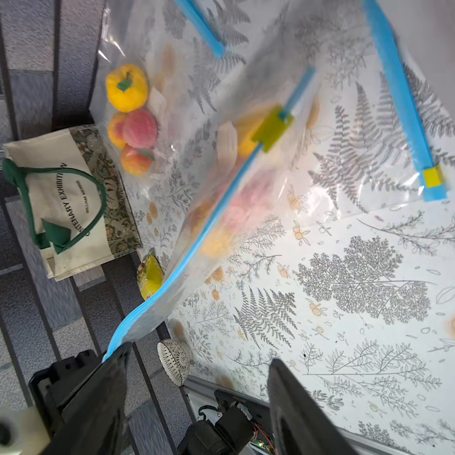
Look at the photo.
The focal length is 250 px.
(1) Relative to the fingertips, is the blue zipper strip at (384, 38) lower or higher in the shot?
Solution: higher
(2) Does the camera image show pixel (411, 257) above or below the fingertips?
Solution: above
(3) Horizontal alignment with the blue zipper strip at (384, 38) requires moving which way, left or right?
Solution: right
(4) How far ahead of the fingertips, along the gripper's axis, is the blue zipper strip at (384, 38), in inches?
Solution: about 7.3 in
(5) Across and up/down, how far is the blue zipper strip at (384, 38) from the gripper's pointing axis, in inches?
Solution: 5.9 in right, 4.9 in up
